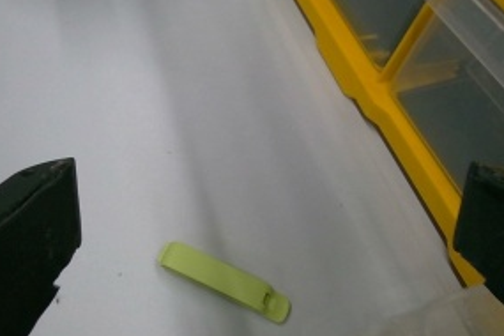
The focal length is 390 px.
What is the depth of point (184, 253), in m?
0.190
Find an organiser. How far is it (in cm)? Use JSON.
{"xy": [499, 112], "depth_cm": 17.4}
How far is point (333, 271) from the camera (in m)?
0.200
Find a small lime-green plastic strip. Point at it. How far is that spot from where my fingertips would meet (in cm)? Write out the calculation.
Where the fingertips would meet: at (258, 164), depth: about 11.2 cm
Small lime-green plastic strip: at (229, 280), depth: about 18.4 cm
Ahead = object depth - fingertip depth = 18.4 - 11.2 = 7.2 cm
Right of the fingertips: about -0.8 cm
Down from the fingertips: about 6.0 cm
Distance = sqrt(ahead^2 + right^2 + down^2) = sqrt(7.2^2 + (-0.8)^2 + 6.0^2) = 9.4 cm
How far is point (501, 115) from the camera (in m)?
0.173
